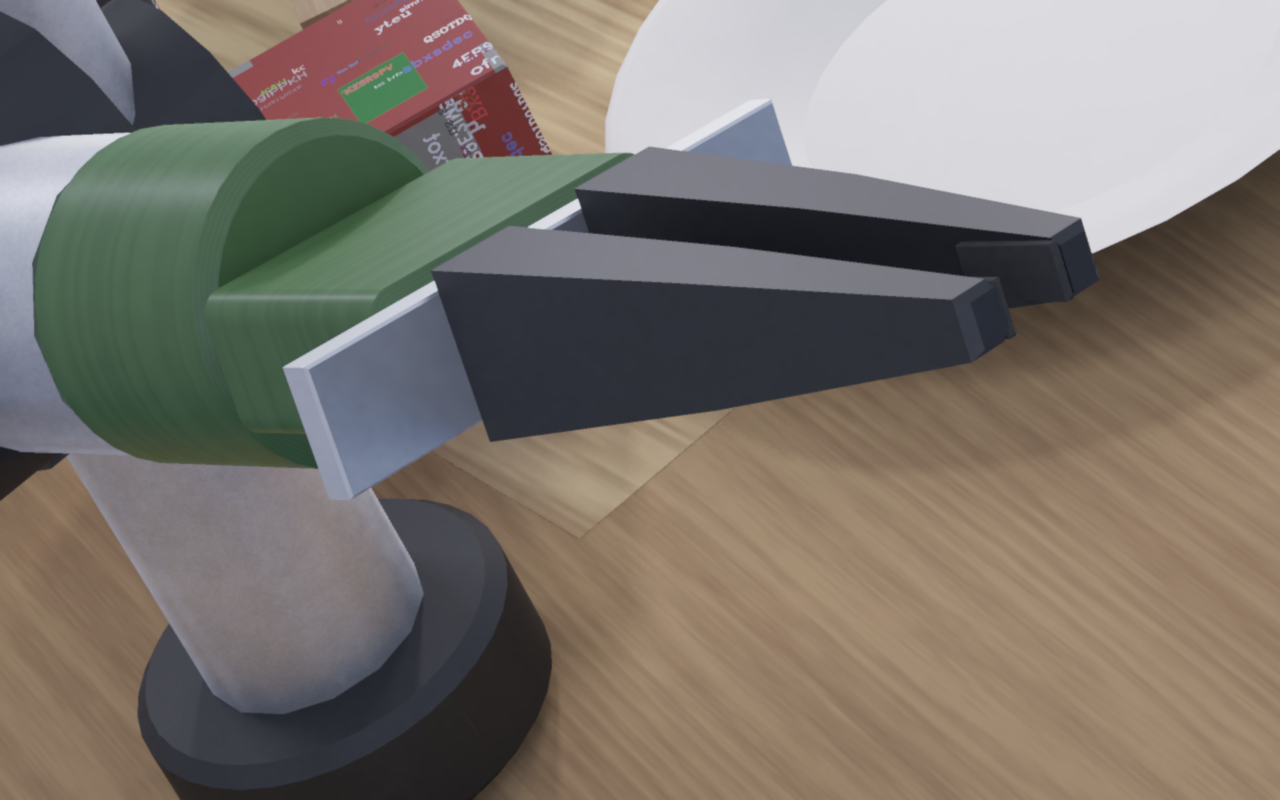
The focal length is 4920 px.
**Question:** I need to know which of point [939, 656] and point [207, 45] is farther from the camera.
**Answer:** Point [207, 45].

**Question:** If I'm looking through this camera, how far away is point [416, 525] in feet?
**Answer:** 3.9 ft.

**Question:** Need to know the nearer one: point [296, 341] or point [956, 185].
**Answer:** Point [296, 341].

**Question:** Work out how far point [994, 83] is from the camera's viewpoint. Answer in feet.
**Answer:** 4.2 ft.

